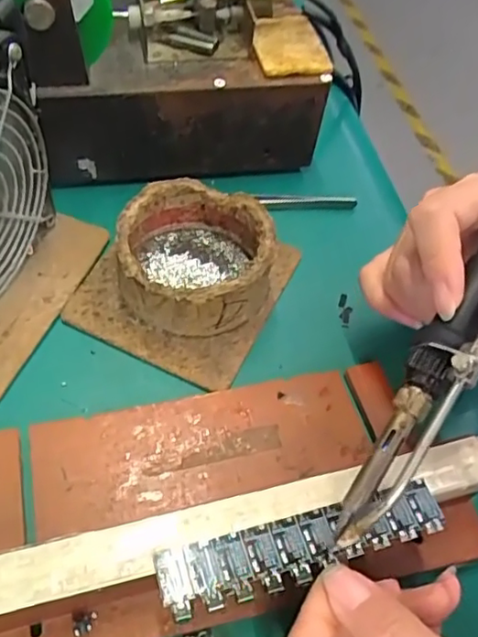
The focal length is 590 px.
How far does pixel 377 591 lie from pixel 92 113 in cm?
28.0

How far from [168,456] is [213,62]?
0.754ft

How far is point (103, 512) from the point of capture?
24.9 centimetres

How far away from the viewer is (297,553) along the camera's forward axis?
0.713 ft

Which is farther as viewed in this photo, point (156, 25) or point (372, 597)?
point (156, 25)

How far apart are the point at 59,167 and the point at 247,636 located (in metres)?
0.276

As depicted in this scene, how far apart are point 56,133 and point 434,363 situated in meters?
0.246

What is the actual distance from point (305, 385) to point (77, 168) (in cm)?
19.7

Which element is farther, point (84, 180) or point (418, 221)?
point (84, 180)

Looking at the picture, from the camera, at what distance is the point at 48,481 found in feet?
0.836

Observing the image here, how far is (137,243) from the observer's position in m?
0.338

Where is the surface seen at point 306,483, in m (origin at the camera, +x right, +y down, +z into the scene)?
(0.026, 0.065, 0.235)

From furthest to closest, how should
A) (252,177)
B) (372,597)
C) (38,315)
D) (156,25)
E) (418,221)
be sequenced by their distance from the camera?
1. (252,177)
2. (156,25)
3. (38,315)
4. (418,221)
5. (372,597)

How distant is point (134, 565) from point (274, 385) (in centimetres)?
11.6

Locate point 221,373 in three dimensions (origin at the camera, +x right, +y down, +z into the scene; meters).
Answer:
(-0.009, 0.028, 0.300)

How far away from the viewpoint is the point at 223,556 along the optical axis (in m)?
0.214

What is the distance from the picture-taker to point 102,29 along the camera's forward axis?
11.89 inches

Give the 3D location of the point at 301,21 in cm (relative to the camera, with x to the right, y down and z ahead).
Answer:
(3.9, -18.8, 37.2)

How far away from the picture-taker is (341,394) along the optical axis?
0.976ft

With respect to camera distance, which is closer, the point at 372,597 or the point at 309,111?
the point at 372,597

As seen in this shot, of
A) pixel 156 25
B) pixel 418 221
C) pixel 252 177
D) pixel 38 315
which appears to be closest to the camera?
pixel 418 221

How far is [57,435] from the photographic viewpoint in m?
0.268

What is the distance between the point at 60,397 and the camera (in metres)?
0.286
